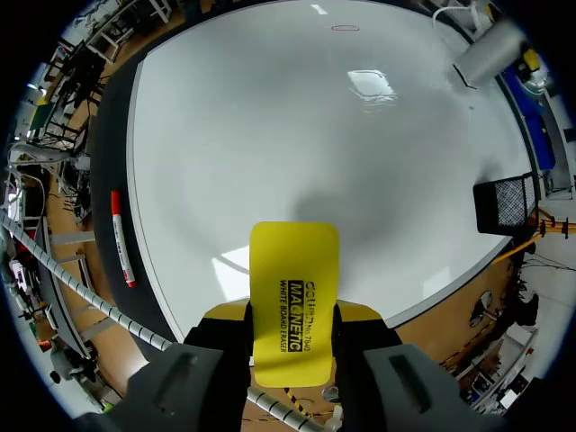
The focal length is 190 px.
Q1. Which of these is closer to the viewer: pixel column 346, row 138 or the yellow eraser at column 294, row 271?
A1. the yellow eraser at column 294, row 271

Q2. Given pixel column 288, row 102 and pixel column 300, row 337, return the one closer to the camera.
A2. pixel column 300, row 337

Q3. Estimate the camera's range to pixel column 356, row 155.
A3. 18.2 cm

